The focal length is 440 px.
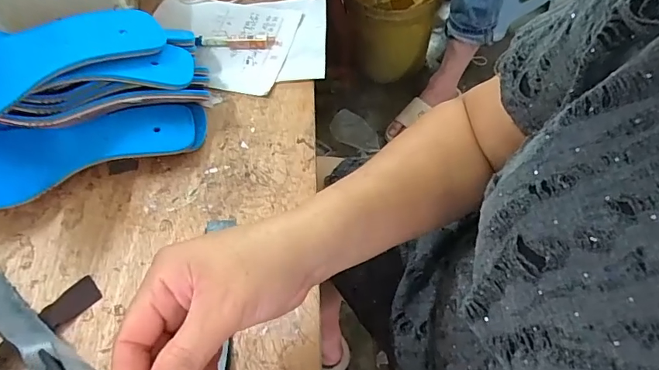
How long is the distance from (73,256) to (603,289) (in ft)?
1.296

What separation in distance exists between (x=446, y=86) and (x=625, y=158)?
1041mm

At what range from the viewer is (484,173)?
35.2 cm

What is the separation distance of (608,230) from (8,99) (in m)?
0.413

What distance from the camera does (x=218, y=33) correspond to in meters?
0.517

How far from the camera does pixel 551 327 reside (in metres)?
0.221

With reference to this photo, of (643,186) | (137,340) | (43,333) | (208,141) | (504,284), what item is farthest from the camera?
(208,141)

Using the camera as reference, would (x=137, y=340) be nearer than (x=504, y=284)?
Yes

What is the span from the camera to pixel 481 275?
263 millimetres

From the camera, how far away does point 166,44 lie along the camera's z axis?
0.413m

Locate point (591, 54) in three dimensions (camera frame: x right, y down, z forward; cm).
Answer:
(13.8, -6.9, 23.1)

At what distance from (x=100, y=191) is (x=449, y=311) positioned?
1.087ft

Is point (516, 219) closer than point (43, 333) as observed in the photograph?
Yes

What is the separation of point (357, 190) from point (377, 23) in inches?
36.81

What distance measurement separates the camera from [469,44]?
1.101 metres

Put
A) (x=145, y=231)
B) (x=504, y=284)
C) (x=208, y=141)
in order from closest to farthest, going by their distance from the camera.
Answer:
(x=504, y=284), (x=145, y=231), (x=208, y=141)

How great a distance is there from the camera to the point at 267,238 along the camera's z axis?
0.790 ft

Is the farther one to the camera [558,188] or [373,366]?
[373,366]

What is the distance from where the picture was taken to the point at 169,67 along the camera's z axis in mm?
406

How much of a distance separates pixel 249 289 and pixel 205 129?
0.828ft

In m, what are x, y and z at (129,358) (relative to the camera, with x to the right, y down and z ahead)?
(-0.098, 0.085, 0.215)

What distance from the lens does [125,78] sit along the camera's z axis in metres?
0.384

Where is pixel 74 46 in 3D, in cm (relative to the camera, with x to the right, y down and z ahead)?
(-21.7, -11.9, 37.0)
